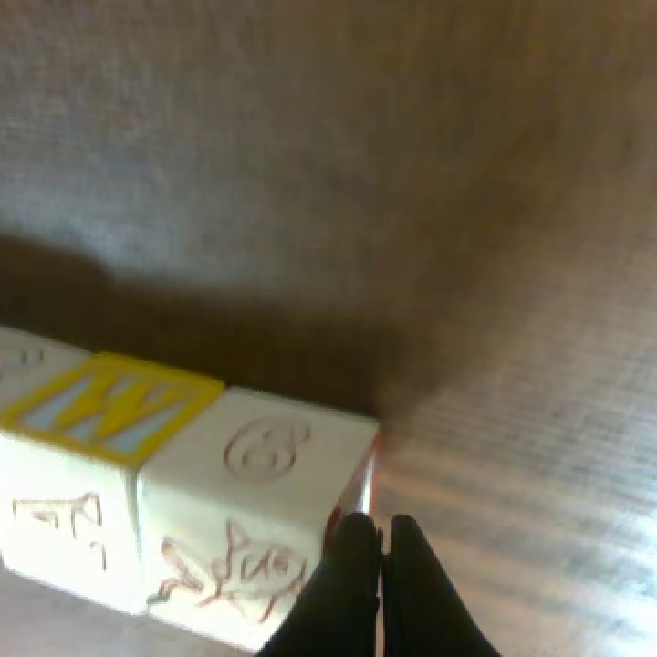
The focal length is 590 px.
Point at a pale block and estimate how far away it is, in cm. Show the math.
Pixel: (250, 482)
Edges: (138, 477), (325, 539)
Apparent span = sqrt((325 - 138)**2 + (539 - 477)**2) = 197 px
True span ~ 3.0 cm
Depth = focal length * true span / apparent span = 590 * 3.0 / 197 = 9.0 cm
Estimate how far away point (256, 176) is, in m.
0.099
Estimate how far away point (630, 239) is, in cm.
8.6
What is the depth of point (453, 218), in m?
0.092
